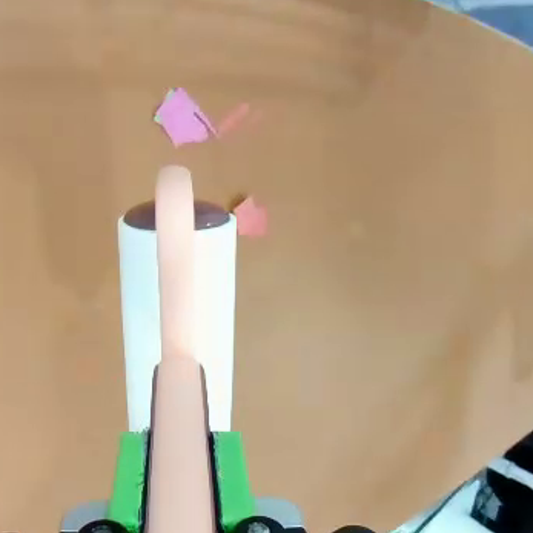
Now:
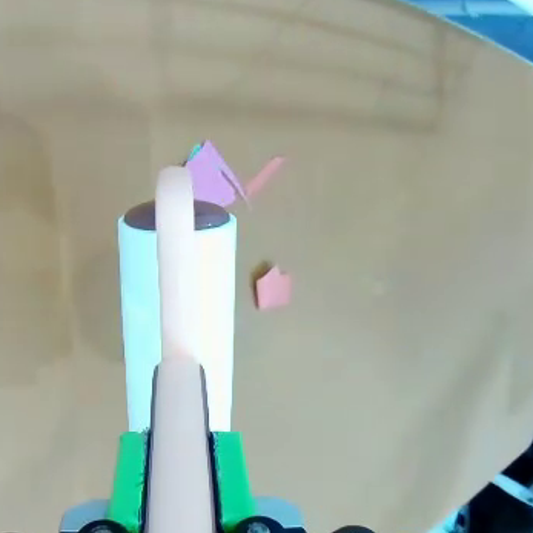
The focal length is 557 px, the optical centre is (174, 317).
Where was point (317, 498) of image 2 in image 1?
[314, 438]
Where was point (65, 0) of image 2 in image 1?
out of view
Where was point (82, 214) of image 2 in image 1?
[74, 142]
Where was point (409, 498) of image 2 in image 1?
[414, 456]
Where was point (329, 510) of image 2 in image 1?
[328, 454]
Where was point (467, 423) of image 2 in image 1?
[469, 384]
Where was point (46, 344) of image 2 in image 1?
[46, 252]
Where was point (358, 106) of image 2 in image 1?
[320, 63]
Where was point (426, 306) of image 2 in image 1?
[409, 254]
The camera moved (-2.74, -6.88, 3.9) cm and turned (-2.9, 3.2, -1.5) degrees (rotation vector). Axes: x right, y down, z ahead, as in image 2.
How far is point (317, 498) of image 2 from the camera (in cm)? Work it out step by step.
Match in image 1: (314, 438)
Lens distortion: too large to triangulate
Depth ≈ 45.0 cm
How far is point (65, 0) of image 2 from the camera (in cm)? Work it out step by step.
Match in image 1: out of view, so can't triangulate
Depth ≈ 21.9 cm
